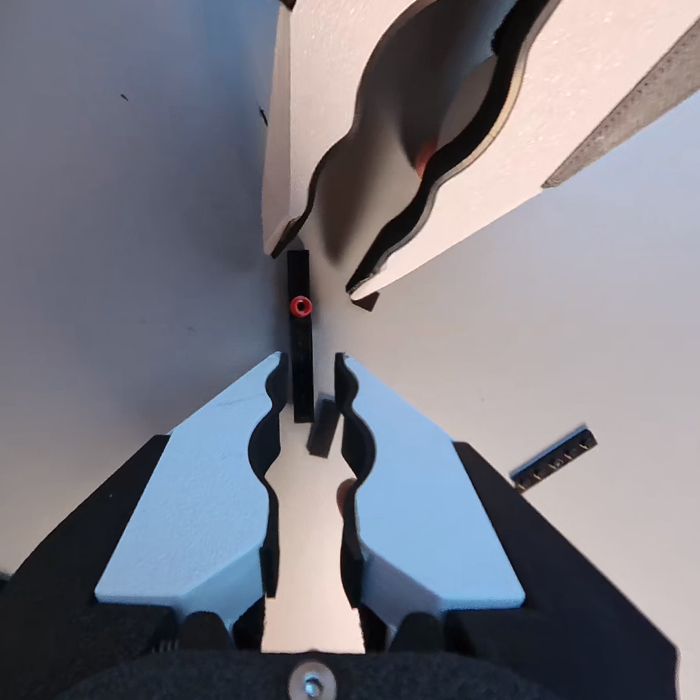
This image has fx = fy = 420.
### The long black plate @ x=301, y=351 closer than 300 mm to the lens? Return JSON.
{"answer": true}

### Please estimate how far the table @ x=33, y=221 lies from the long black plate @ x=301, y=351. Use millimetres. A rough figure will do. Return JSON.
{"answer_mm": 102}

### The spot at pixel x=315, y=224 is how far from the spot at pixel x=399, y=307, in millimetres? A rough figure will do. Return JSON.
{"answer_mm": 45}

### What's nearer the camera in this picture, the spot at pixel x=422, y=347 or the spot at pixel x=215, y=439? Return JSON.
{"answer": "spot at pixel x=215, y=439"}

